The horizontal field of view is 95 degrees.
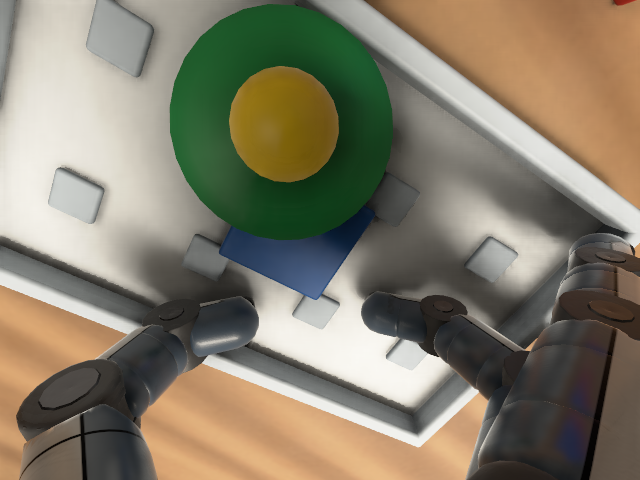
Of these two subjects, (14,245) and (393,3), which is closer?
(393,3)

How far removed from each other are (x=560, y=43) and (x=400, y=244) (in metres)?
0.086

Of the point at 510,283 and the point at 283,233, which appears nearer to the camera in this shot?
the point at 283,233

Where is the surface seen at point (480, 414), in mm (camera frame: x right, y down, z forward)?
(93, 101, 169)

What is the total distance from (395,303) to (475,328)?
27mm

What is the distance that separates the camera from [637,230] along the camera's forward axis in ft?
0.342

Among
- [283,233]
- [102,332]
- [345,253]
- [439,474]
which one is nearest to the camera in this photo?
[283,233]

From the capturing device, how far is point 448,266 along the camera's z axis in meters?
0.122

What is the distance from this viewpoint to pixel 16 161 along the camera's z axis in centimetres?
10.2

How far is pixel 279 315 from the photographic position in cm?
13.0

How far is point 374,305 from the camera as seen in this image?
111 millimetres

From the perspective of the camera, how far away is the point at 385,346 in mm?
138

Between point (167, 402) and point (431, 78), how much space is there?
0.193 metres

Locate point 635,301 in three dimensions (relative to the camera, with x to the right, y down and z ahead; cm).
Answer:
(7.2, 1.4, 6.7)

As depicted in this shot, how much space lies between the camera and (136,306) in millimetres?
122

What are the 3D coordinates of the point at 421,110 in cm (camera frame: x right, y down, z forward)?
(3.4, -4.4, 9.9)

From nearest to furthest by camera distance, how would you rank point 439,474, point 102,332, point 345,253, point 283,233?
point 283,233, point 345,253, point 102,332, point 439,474

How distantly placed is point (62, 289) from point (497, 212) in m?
0.169

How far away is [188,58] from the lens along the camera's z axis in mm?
77

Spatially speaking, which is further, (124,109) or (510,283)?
(510,283)

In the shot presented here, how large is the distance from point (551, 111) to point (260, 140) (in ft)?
0.359

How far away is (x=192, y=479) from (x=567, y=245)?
246 mm

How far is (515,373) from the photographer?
0.252 ft
